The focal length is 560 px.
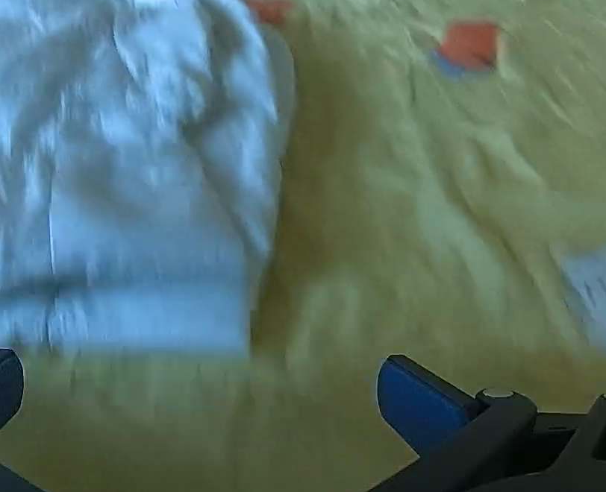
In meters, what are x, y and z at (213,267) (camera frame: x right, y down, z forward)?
(-0.032, 0.008, 0.200)

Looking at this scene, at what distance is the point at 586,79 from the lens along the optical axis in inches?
12.49

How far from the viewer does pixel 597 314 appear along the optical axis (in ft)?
0.66

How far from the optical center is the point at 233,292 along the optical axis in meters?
0.20

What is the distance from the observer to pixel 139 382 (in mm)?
199

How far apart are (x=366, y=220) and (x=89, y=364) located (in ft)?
0.44

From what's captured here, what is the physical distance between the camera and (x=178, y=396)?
7.67 inches

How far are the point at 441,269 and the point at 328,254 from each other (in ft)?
0.16

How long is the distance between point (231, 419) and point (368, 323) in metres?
0.06

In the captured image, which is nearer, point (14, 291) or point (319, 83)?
point (14, 291)

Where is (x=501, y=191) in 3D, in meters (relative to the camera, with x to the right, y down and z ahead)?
(0.096, -0.025, 0.254)

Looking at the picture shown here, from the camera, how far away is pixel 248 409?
0.624 ft

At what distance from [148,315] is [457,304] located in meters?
0.12

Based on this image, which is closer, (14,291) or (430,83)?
(14,291)

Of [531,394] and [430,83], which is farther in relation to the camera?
[430,83]

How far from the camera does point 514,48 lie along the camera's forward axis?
0.35m

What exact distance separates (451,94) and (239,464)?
24.2 centimetres

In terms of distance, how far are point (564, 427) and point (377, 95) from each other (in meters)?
0.27

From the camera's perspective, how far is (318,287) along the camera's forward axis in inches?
8.89

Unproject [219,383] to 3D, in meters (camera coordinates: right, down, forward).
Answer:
(-0.030, 0.051, 0.198)

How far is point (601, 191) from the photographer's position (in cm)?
24.8
